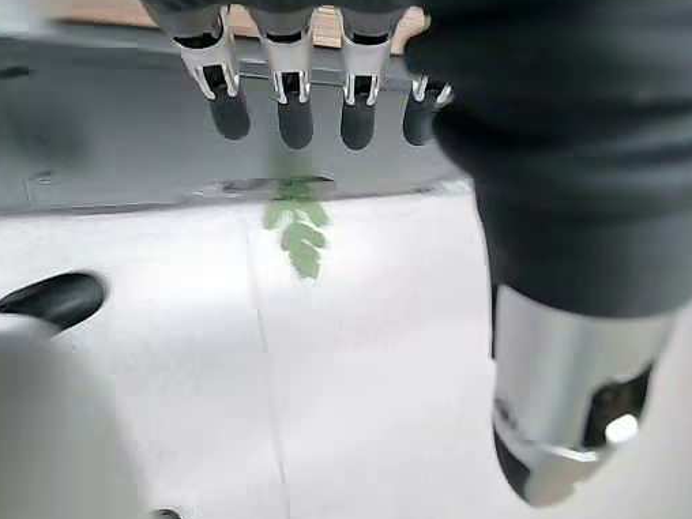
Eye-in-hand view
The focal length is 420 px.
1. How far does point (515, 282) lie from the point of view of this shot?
70 mm
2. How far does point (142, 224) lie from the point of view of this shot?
584 mm
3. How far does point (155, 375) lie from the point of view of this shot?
552 mm
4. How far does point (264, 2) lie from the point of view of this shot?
79 mm
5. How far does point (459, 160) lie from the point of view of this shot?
69 mm
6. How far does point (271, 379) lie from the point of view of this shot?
617 mm
